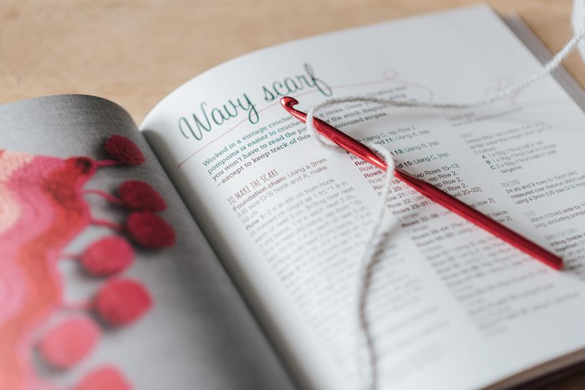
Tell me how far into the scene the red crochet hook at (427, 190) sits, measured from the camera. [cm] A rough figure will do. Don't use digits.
thirty-nine centimetres

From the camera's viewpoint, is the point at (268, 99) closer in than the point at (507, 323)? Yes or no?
no

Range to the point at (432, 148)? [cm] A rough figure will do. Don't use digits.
forty-two centimetres

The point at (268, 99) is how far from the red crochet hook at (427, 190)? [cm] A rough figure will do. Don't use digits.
nine centimetres

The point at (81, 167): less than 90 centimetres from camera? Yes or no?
yes

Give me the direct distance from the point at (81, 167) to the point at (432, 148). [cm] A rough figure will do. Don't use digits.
sixteen centimetres

